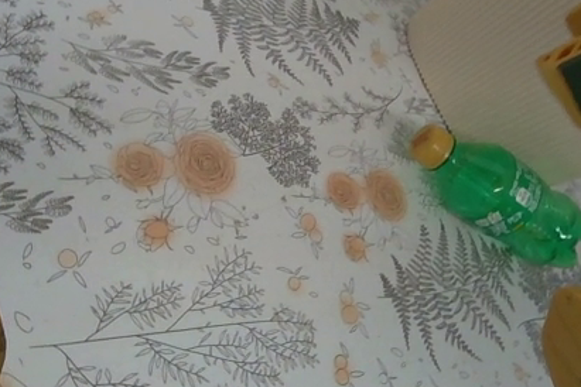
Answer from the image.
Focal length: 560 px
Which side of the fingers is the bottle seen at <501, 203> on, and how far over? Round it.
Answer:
17 cm right.
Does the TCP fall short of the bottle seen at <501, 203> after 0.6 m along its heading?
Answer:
Nope.
